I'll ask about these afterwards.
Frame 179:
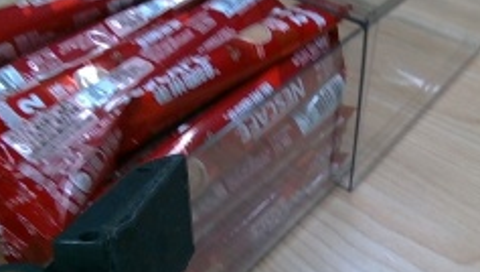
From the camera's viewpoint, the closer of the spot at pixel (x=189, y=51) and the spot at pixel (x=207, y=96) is the spot at pixel (x=207, y=96).
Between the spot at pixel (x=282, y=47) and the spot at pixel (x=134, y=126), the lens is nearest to the spot at pixel (x=134, y=126).
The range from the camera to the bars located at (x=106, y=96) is one hundred sixty-three millimetres.
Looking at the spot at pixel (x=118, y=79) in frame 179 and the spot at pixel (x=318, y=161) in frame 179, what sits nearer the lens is the spot at pixel (x=118, y=79) in frame 179.
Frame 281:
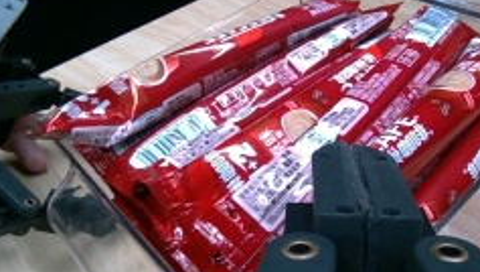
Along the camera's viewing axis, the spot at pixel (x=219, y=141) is one hundred fifty-five millimetres out.
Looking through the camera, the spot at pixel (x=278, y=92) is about one hundred seventy-two millimetres away.
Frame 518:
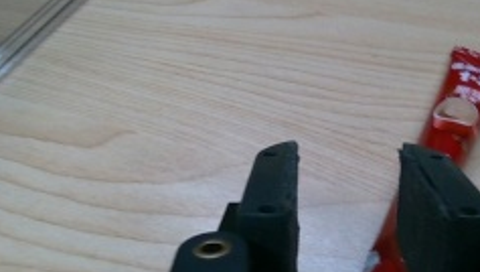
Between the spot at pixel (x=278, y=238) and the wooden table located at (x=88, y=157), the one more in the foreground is the spot at pixel (x=278, y=238).
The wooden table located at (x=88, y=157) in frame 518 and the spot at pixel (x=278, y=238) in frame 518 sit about one hundred thirty-two millimetres from each other.
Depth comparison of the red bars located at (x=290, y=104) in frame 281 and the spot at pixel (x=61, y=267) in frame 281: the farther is the spot at pixel (x=61, y=267) in frame 281.
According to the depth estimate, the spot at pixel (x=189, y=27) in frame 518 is two hundred thirty-three millimetres from the camera.
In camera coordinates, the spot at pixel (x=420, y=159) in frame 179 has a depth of two hundred fifty-nine millimetres.
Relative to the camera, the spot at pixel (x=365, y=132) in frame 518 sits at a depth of one hundred sixty-seven millimetres.
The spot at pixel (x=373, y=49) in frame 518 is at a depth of one hundred ninety-seven millimetres.
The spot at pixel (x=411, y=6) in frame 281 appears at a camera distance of one hundred ninety-three millimetres.
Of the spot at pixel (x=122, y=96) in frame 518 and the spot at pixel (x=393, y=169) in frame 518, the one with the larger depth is the spot at pixel (x=122, y=96) in frame 518.
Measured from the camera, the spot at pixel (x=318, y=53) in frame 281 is one hundred eighty-nine millimetres away.
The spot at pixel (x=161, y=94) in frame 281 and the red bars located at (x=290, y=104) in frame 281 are fifty millimetres apart.
